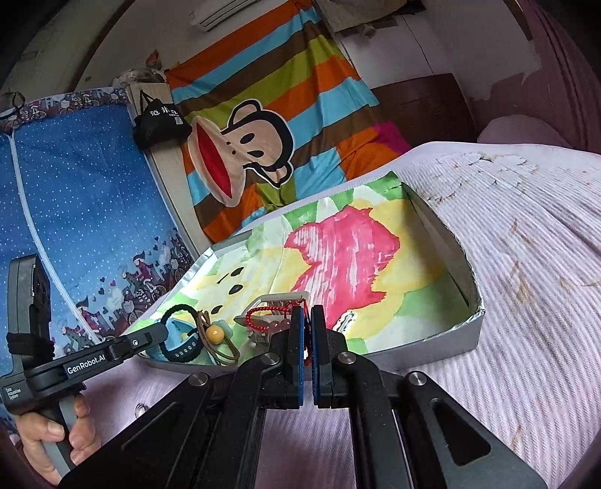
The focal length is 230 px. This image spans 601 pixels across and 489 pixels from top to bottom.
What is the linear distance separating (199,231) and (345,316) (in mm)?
1392

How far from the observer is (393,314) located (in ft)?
0.52

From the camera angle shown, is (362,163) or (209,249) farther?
(362,163)

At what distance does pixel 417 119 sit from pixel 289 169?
0.90 metres

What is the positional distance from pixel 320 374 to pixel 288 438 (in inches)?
2.86

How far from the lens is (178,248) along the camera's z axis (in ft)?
3.74

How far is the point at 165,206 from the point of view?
1.12 metres

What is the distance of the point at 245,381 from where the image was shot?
6.6 cm

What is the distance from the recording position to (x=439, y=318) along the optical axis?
13.2 centimetres

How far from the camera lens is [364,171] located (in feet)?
3.43

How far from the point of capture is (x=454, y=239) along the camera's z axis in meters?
0.14

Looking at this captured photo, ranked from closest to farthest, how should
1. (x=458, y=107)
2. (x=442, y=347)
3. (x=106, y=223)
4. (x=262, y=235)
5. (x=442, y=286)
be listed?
1. (x=442, y=347)
2. (x=442, y=286)
3. (x=262, y=235)
4. (x=106, y=223)
5. (x=458, y=107)

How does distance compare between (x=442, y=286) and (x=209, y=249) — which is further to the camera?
(x=209, y=249)

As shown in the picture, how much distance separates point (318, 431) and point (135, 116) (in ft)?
5.29

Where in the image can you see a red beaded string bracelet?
[268,311]

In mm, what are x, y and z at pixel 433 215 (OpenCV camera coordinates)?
(123, -36, 190)

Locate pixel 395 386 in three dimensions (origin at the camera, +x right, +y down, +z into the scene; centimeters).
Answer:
(3.3, 4.7, 6.7)

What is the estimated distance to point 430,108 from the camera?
3.616ft
